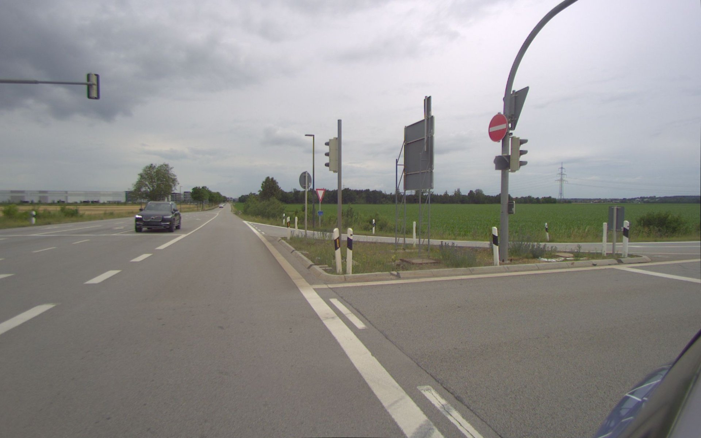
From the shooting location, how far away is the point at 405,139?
13.6 metres

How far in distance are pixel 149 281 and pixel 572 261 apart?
10205mm

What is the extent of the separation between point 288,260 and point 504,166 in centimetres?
641

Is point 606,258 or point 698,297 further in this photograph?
point 606,258

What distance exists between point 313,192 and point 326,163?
1740cm

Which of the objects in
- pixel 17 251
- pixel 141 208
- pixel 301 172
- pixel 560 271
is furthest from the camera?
pixel 141 208

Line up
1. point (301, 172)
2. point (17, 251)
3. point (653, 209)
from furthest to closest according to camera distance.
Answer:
point (653, 209) > point (301, 172) > point (17, 251)

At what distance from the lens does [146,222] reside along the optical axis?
1980 centimetres

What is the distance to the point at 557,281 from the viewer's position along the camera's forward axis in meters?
7.51

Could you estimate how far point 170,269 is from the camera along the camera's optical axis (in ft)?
27.2

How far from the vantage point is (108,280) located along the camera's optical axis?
23.0ft

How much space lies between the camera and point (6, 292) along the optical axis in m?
5.80

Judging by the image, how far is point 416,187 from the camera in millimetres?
12905

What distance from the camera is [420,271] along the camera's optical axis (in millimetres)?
8108

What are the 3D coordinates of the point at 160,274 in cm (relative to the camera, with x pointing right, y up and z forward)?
(-388, -121, 761)

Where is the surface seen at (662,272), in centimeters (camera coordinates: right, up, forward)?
(761, -133, 872)

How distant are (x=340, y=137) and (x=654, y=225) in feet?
75.3

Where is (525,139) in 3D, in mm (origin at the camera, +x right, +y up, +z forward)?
(5023, 2006, 10104)

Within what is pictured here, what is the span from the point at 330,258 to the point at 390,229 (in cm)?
1622

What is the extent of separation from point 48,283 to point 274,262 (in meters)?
4.63

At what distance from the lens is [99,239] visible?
15.1m

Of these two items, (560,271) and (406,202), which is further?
(406,202)

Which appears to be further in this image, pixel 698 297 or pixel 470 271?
pixel 470 271
